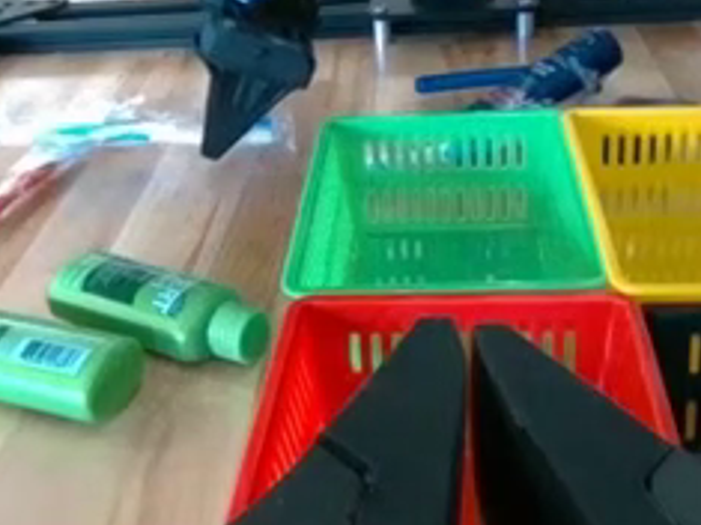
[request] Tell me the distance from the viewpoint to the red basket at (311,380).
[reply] 12.6in
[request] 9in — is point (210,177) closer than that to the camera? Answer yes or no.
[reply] no
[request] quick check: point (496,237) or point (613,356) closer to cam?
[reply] point (613,356)
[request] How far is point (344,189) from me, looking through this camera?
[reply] 17.9in
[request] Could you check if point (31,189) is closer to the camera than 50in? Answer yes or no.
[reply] yes
